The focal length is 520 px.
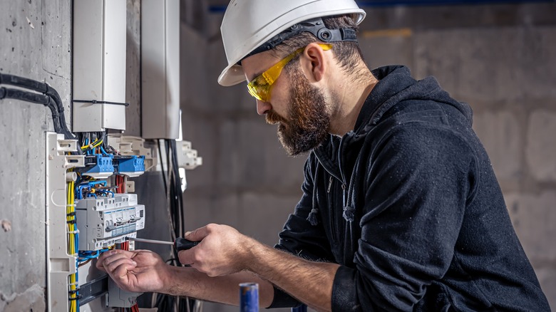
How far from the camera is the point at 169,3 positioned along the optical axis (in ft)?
5.52

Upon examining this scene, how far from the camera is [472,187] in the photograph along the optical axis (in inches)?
43.2

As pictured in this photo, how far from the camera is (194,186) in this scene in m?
2.89

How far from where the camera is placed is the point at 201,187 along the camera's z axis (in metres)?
2.98

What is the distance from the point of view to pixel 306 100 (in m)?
1.33

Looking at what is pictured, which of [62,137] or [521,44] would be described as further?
[521,44]

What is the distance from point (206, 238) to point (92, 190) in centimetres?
33

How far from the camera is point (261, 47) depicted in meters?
1.33

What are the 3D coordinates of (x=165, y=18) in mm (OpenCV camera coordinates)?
(-364, -442, 1678)

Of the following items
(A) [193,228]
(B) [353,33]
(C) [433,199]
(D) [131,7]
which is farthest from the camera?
(A) [193,228]

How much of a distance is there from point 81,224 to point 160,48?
2.23 feet

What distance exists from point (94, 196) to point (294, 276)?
54 cm

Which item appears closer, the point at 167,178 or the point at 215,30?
the point at 167,178

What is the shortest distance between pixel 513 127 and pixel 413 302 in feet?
7.33

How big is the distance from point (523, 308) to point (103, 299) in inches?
42.1

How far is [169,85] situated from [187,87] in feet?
3.91

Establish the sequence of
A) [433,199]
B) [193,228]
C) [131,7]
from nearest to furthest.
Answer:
1. [433,199]
2. [131,7]
3. [193,228]

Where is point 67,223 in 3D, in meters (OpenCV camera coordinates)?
(-0.49, 0.16, 1.21)

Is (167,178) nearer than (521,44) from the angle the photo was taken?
Yes

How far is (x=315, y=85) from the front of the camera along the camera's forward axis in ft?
4.35

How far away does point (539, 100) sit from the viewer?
2.98m

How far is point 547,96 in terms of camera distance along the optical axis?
297cm

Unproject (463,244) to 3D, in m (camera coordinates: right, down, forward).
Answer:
(0.41, 0.19, 1.14)
